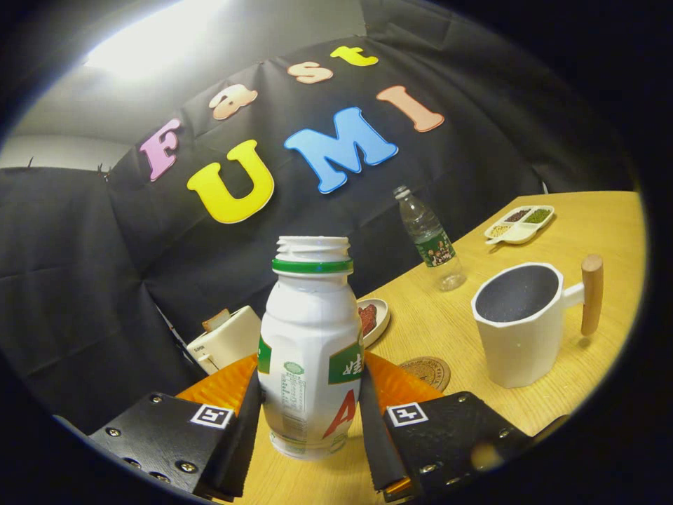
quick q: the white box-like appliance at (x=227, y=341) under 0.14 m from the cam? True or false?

false

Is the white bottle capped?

No, the white bottle has no cap on it.

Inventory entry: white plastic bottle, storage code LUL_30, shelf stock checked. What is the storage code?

LUL_30

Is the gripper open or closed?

The gripper is closed around an object.

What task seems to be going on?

The gripper seems to be picking up or moving a white bottle, perhaps to pour from it.

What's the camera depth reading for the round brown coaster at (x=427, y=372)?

approximately 0.162 m

